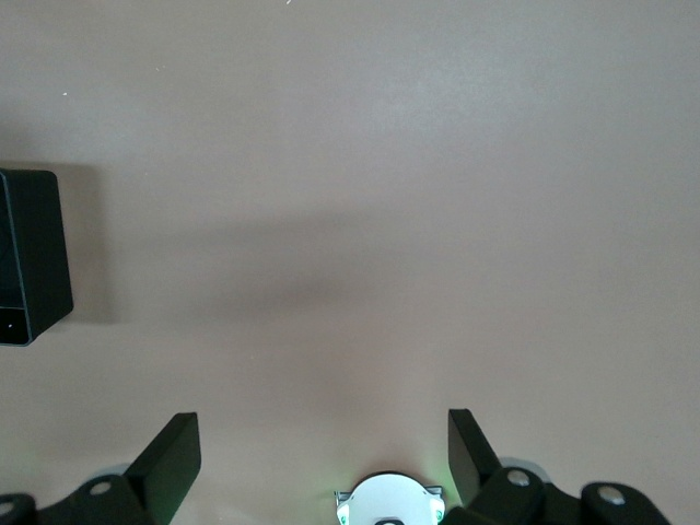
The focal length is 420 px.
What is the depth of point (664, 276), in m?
0.623
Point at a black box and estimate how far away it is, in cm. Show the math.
Location: (35, 279)
Opposite edges: (36, 171), (36, 337)
Apparent size = 337 - 171 = 166 px
Physical size ~ 22.9 cm
Depth = focal length * physical size / apparent size = 420 * 22.9 / 166 = 57.9 cm
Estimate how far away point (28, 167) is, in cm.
61.9
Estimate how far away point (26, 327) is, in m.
0.600
